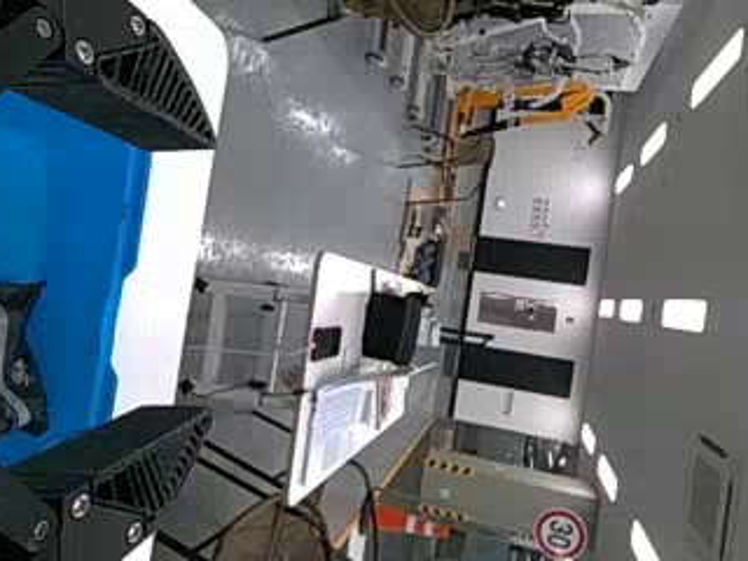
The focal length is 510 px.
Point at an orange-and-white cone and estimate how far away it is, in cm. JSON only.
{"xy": [398, 522], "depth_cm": 450.8}
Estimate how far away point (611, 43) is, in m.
3.68
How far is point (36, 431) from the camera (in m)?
0.39
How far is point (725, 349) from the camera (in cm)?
374.5
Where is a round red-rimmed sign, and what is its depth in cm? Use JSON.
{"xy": [559, 527], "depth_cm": 448.5}
